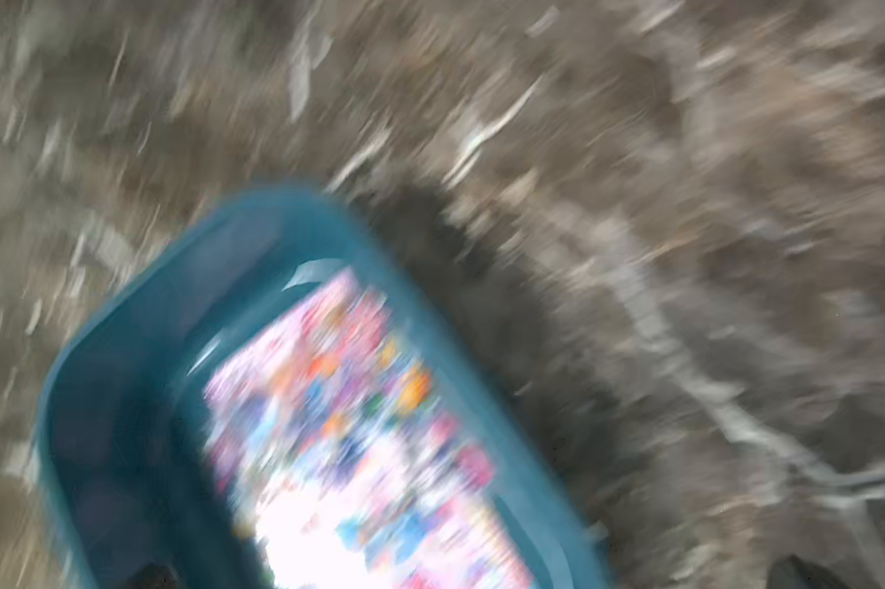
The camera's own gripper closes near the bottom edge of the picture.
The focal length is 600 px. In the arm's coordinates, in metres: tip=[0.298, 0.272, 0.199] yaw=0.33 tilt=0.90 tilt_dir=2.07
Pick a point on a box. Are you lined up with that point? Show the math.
Box: at (119, 436)
Going straight down, the gripper lands at: (558, 552)
Offset right in the image ~ -0.207 m
Offset up in the image ~ 0.043 m
Image right, in the arm's axes = (cos(yaw), sin(yaw)) = (cos(0.33), sin(0.33)) = (0.946, 0.324)
Image up, in the arm's axes = (-sin(yaw), cos(yaw)) = (-0.324, 0.946)
Move = offset right * image right + offset up * image up = -0.207 * (0.946, 0.324) + 0.043 * (-0.324, 0.946) = (-0.210, -0.026) m
Target = tip + move = (0.298, 0.272) + (-0.210, -0.026) = (0.088, 0.246) m
Distance to move = sqrt((-0.210)**2 + (-0.026)**2) = 0.212 m
Lined up (within 0.02 m)? 0.212 >= 0.02, so no
